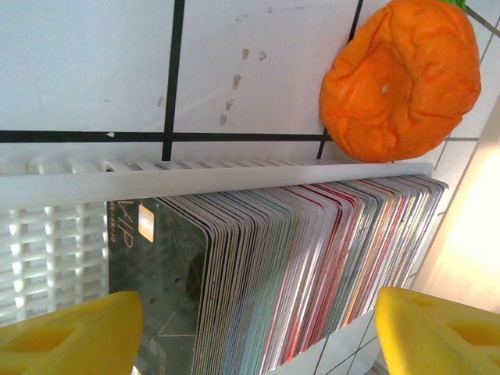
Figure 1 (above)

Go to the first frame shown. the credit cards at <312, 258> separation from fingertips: 36 millimeters
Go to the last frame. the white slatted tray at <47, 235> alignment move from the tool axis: 75 millimeters to the left and 9 millimeters up
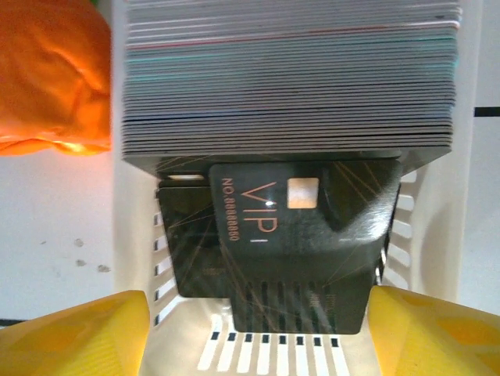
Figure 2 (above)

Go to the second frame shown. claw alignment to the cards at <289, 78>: 8 millimeters to the right and 63 millimeters up
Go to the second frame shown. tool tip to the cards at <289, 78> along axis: 12 millimeters
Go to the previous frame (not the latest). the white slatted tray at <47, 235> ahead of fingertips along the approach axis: 23 millimeters
